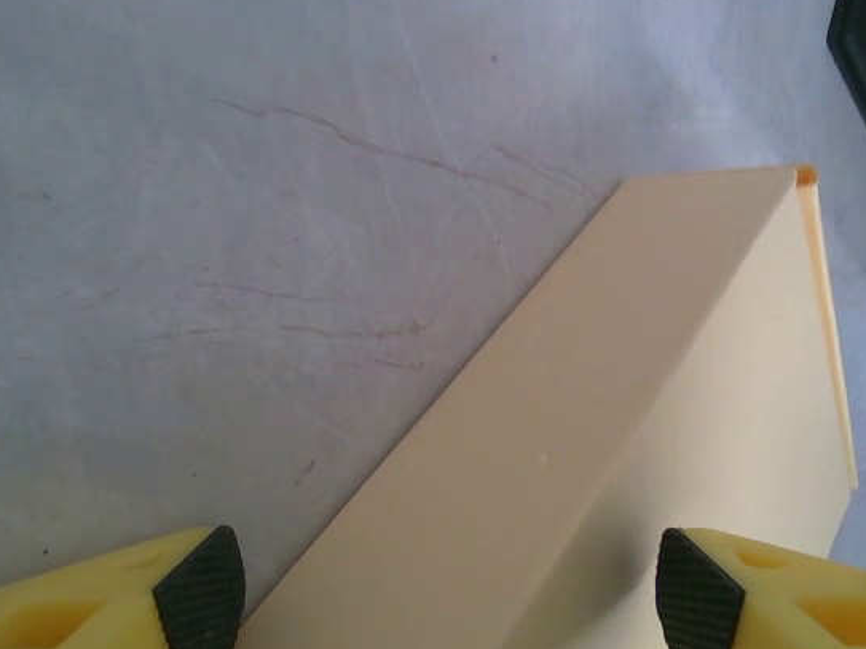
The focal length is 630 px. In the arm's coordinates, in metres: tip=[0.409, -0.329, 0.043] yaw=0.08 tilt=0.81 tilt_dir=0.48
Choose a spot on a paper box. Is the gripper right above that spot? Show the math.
Paper box: at (613, 469)
Where the gripper would land: (447, 562)
Error right in the image ≈ 0.017 m
Error up in the image ≈ 0.015 m
Image right, in the arm's axes = (cos(yaw), sin(yaw)) = (cos(0.08), sin(0.08)) = (0.997, 0.080)
Image up, in the arm's axes = (-sin(yaw), cos(yaw)) = (-0.080, 0.997)
Move = error right × image right + error up × image up = 0.017 × (0.997, 0.080) + 0.015 × (-0.080, 0.997) = (0.016, 0.016) m
Target = tip + move = (0.409, -0.329) + (0.016, 0.016) = (0.425, -0.313) m
Length of the move = √(0.016² + 0.016²) = 0.023 m
Lined up (within 0.02 m)? 0.023 ≥ 0.02, so no
